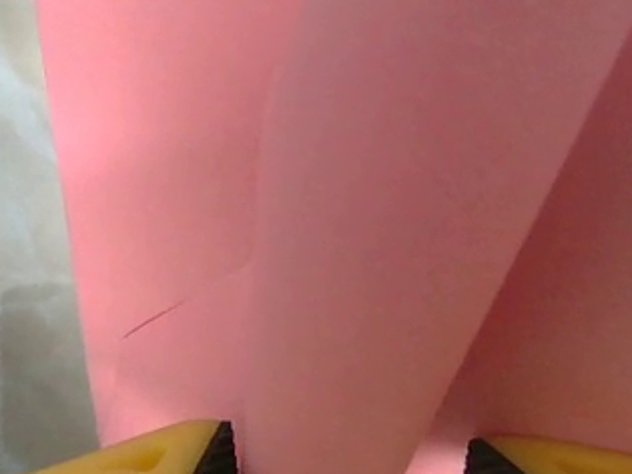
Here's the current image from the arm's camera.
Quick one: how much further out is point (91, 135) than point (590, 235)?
3.0 cm
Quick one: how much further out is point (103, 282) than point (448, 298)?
3.9 cm
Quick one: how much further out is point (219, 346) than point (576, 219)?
3.2 cm
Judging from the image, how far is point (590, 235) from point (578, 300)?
0.7 cm
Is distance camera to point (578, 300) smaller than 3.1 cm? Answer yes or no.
no
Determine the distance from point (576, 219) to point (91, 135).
6.2 cm
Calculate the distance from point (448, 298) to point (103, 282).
5.7 cm
